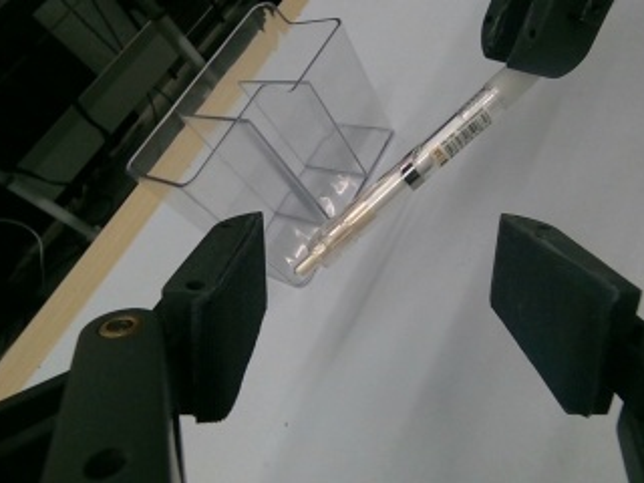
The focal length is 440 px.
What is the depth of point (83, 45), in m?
1.459
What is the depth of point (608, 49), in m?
0.257
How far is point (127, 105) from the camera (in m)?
1.539
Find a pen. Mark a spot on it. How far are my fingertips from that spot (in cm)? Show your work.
Where the fingertips would meet: pixel (392, 266), depth ≈ 11.2 cm
Pen: pixel (508, 85), depth ≈ 14.5 cm
Forward = object depth − fingertip depth = 14.5 − 11.2 = 3.3 cm
Right of the fingertips ≈ 4.2 cm
Down from the fingertips ≈ -5.9 cm
Distance = √(forward² + right² + down²) = √(3.3² + 4.2² + (-5.9)²) = 8.0 cm
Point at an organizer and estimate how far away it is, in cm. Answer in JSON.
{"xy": [268, 141], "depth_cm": 21.2}
